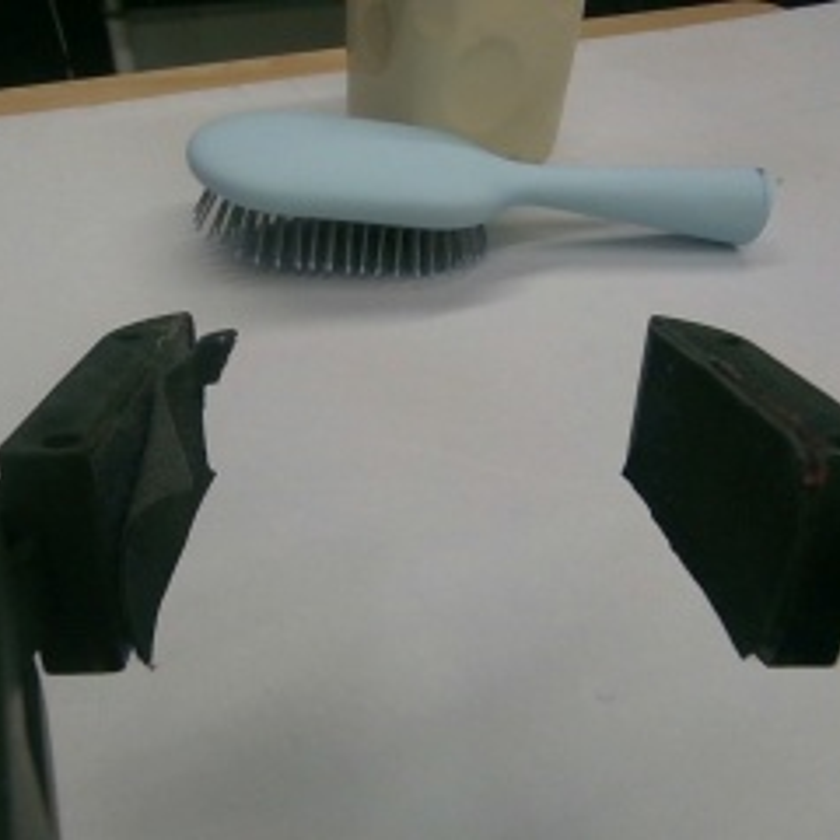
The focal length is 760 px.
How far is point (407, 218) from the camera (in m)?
0.267
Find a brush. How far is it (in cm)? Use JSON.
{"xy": [341, 194], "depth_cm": 25.8}
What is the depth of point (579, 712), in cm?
16.5
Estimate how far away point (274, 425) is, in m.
0.228
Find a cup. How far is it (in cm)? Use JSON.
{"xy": [460, 61], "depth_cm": 29.5}
